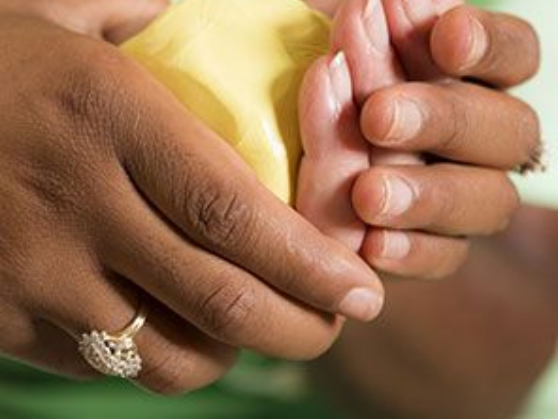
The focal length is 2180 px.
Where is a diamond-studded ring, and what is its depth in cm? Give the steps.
Location: (115, 348)
Edge pixels: (91, 365), (146, 321)
Apparent size = sqrt((146 - 91)**2 + (365 - 321)**2) = 70 px
Real size ~ 1.7 cm
Distance = focal length * real size / apparent size = 2180 * 1.7 / 70 = 52.9 cm
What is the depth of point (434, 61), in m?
0.51
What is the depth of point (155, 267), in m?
0.51
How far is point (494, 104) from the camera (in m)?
0.52
